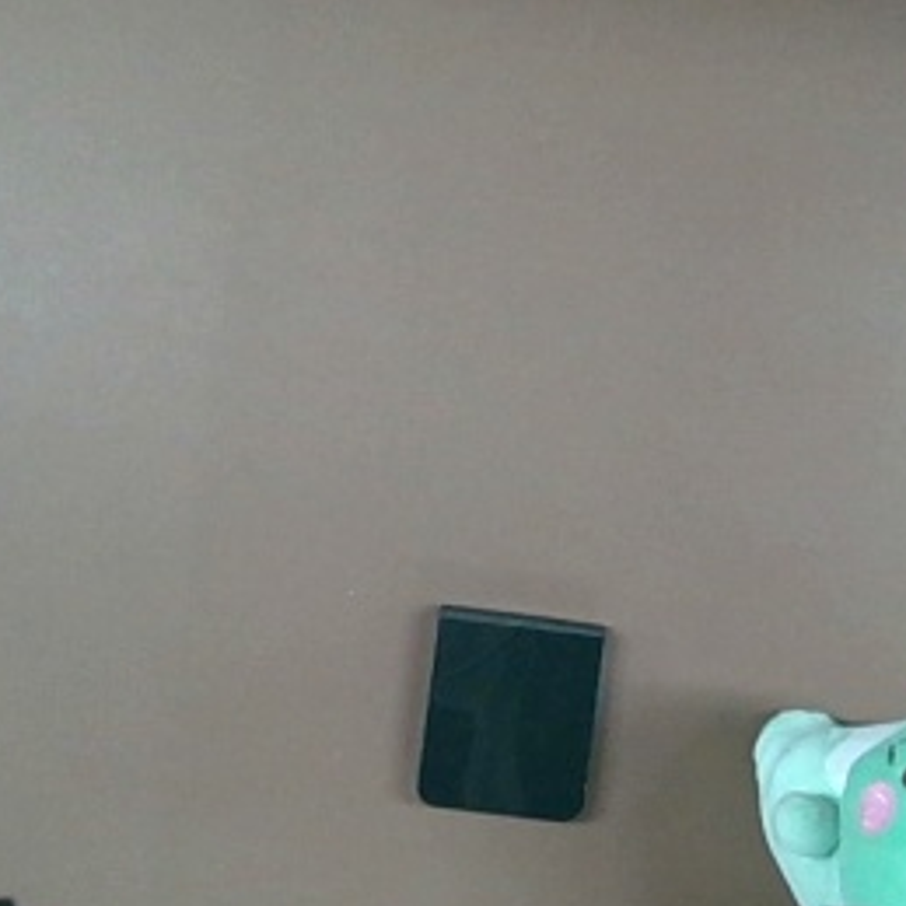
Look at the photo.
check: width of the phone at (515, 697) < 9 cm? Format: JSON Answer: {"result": true}
